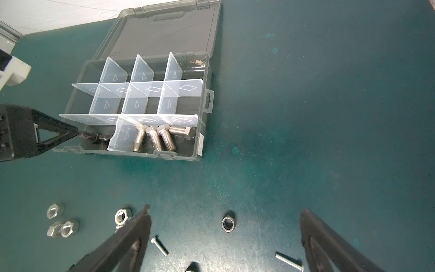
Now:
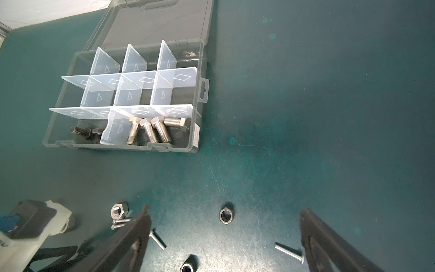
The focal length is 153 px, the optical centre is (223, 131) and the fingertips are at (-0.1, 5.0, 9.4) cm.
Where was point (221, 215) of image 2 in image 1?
[223, 223]
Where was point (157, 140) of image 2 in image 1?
[162, 147]
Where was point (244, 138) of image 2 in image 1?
[247, 147]
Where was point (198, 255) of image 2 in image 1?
[200, 262]
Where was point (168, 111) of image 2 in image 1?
[174, 120]
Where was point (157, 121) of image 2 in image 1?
[163, 129]
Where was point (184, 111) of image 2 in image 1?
[190, 120]
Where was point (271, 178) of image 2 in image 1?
[272, 187]
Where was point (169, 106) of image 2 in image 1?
[175, 116]
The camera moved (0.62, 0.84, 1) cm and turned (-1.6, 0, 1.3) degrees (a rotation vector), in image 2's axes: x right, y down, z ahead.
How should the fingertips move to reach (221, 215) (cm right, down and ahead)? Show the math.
In image 1: (223, 223)
Lens distortion: small
With the camera's turn undone = (223, 223) rotated by (1.6, 0, -1.3) degrees = (225, 217)
Parallax in x = 225 - 221 = 4 px, too small to triangulate
Estimated depth: about 24.2 cm
Right of the camera: about -0.3 cm
Down from the camera: about 12.5 cm
Offset = (right, down, depth) - fingertips = (-0.3, 12.5, 24.2) - (-0.1, 5.0, 9.4) = (-0.2, 7.5, 14.8) cm
Between the fingers? no
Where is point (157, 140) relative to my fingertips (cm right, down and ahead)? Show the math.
In image 1: (162, 147)
Lens distortion: small
With the camera's turn undone = (162, 147) rotated by (1.6, 0, -1.3) degrees = (162, 144)
Parallax in x = 162 - 157 = 5 px, too small to triangulate
Estimated depth: about 28.9 cm
Right of the camera: about -12.6 cm
Down from the camera: about 1.6 cm
Offset = (right, down, depth) - fingertips = (-12.6, 1.6, 28.9) - (-0.1, 5.0, 9.4) = (-12.5, -3.4, 19.5) cm
Between the fingers? no
